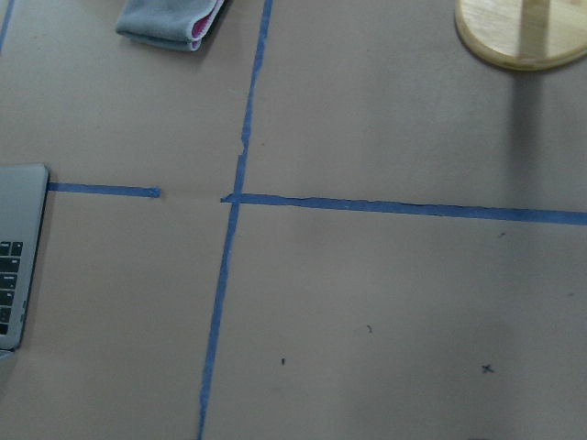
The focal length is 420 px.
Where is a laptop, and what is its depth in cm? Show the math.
Position in the image: (23, 182)
Opposite edges: (24, 165), (24, 324)
Size in the image = 324 - 165 = 159 px
True size: about 18.8 cm
Distance = focal length * true size / size in the image = 420 * 18.8 / 159 = 49.7 cm
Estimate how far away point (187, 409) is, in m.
0.394
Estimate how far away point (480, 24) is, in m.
0.378
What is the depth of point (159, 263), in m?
0.437
